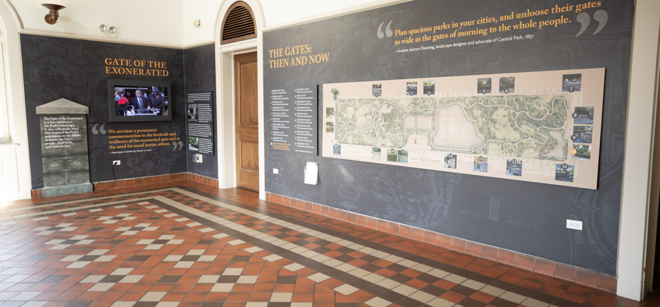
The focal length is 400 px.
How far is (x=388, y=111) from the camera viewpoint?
4.64m

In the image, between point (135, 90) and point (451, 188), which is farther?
point (135, 90)

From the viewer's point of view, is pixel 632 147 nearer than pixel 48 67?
Yes

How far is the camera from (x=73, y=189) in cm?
679

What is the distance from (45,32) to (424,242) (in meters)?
6.65

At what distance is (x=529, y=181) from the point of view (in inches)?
142

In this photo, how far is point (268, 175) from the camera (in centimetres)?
642

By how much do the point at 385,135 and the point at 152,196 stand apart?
4177mm

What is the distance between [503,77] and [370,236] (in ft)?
7.32

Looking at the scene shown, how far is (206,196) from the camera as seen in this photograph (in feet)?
22.0

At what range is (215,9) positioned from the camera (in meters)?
7.14

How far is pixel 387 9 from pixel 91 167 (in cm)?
579

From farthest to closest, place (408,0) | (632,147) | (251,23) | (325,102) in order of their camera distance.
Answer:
(251,23) → (325,102) → (408,0) → (632,147)

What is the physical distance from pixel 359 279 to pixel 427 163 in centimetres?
153

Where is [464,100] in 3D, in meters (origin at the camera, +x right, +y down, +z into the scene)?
(1.33, -0.52, 3.97)

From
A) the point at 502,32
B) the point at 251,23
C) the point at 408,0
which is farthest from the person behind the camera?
the point at 251,23

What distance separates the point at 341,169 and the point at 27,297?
344 centimetres

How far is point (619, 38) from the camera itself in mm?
3072

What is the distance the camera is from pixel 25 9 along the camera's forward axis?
6246 mm

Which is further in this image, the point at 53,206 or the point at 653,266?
the point at 53,206

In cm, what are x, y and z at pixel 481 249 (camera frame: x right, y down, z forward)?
(150, 95, 396)

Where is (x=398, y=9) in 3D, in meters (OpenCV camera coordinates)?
(0.76, -1.61, 4.46)

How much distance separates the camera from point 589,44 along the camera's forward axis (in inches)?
127
